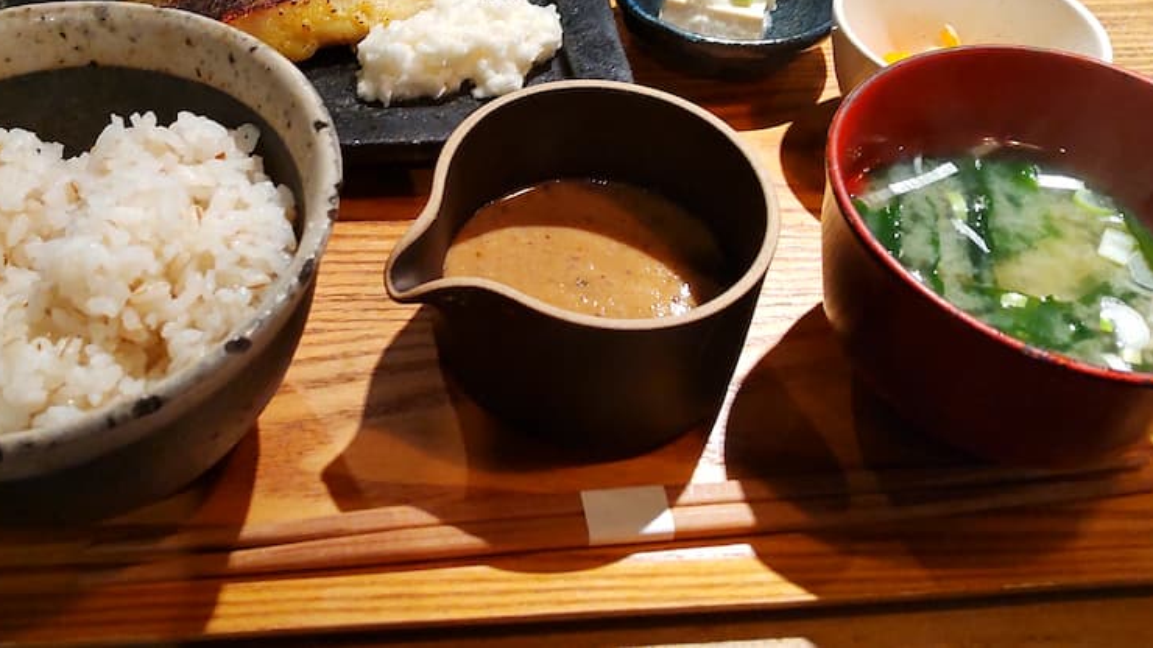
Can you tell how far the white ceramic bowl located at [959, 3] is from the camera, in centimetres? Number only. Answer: 39.9
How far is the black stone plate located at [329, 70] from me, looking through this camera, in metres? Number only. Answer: 0.401
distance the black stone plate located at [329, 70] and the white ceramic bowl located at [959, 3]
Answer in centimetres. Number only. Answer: 21.1
